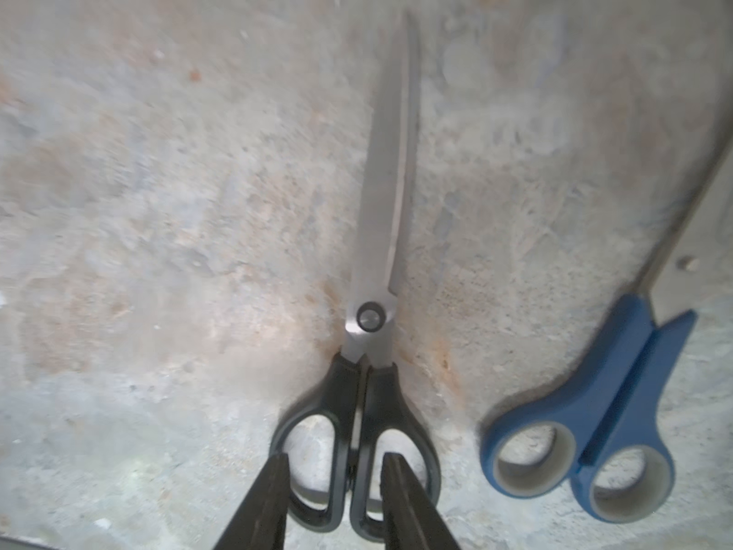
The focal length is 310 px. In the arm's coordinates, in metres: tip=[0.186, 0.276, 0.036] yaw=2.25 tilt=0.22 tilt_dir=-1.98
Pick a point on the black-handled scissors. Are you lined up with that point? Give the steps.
Black-handled scissors: pixel (358, 386)
Spot straight below the gripper: (344, 424)
Error right in the image ≈ 0.005 m
Error up in the image ≈ 0.013 m
Image right, in the arm's axes = (cos(yaw), sin(yaw)) = (cos(2.25), sin(2.25)) = (-0.628, 0.778)
Image up, in the arm's axes = (-sin(yaw), cos(yaw)) = (-0.778, -0.628)
Move = error right * image right + error up * image up = 0.005 * (-0.628, 0.778) + 0.013 * (-0.778, -0.628) = (-0.013, -0.004) m
Target = tip + move = (0.186, 0.276) + (-0.013, -0.004) = (0.173, 0.272) m
Length of the move = sqrt((-0.013)^2 + (-0.004)^2) = 0.014 m
Lined up (within 0.02 m)? 0.014 < 0.02, so yes
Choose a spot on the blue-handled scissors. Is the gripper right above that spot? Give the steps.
Blue-handled scissors: pixel (600, 413)
Spot straight below the gripper: (344, 424)
Error right in the image ≈ 0.088 m
Error up in the image ≈ 0.009 m
Image right, in the arm's axes = (cos(yaw), sin(yaw)) = (cos(2.25), sin(2.25)) = (-0.628, 0.778)
Image up, in the arm's axes = (-sin(yaw), cos(yaw)) = (-0.778, -0.628)
Move = error right * image right + error up * image up = 0.088 * (-0.628, 0.778) + 0.009 * (-0.778, -0.628) = (-0.062, 0.063) m
Target = tip + move = (0.186, 0.276) + (-0.062, 0.063) = (0.124, 0.339) m
Length of the move = sqrt((-0.062)^2 + 0.063^2) = 0.088 m
Lined up (within 0.02 m)? 0.088 >= 0.02, so no
